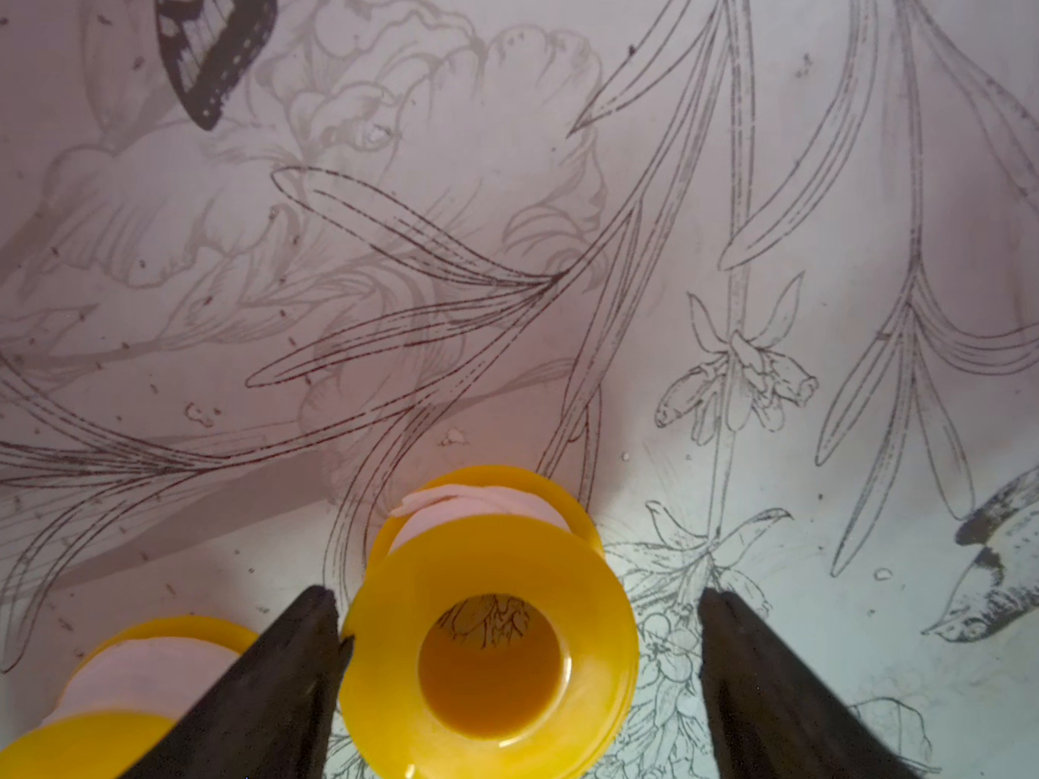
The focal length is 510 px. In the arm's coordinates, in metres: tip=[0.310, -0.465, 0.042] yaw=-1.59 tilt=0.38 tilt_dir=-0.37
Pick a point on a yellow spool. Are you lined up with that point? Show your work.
Yellow spool: pixel (464, 719)
Spot straight below the gripper: (527, 618)
Offset right in the picture ≈ -0.013 m
Offset up in the picture ≈ -0.017 m
Picture right, in the arm's axes = (cos(yaw), sin(yaw)) = (cos(-1.59), sin(-1.59)) = (-0.019, -1.000)
Picture up, in the arm's axes = (-sin(yaw), cos(yaw)) = (1.000, -0.019)
Move = offset right × picture right + offset up × picture up = -0.013 × (-0.019, -1.000) + (-0.017) × (1.000, -0.019) = (-0.017, 0.013) m
New position = tip + move = (0.310, -0.465) + (-0.017, 0.013) = (0.293, -0.452) m
Distance to move = √((-0.017)² + 0.013²) = 0.021 m
Lined up (within 0.02 m)? 0.021 ≥ 0.02, so no
